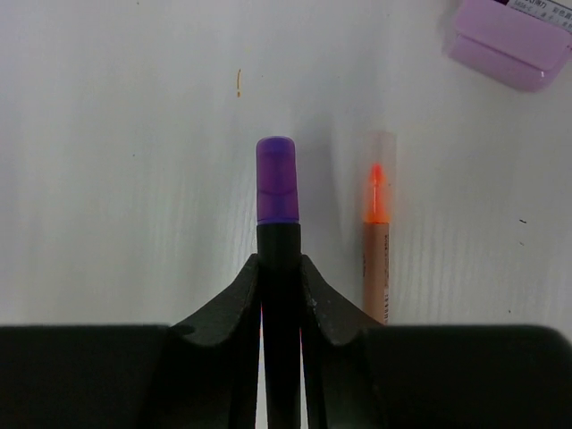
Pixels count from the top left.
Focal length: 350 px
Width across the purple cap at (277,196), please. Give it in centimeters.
The purple cap at (277,196) has a width of 1.5cm.
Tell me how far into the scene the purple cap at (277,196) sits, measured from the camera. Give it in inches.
The purple cap at (277,196) lies at roughly 5.2in from the camera.
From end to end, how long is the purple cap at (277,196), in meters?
Lengthwise, the purple cap at (277,196) comes in at around 0.035m.
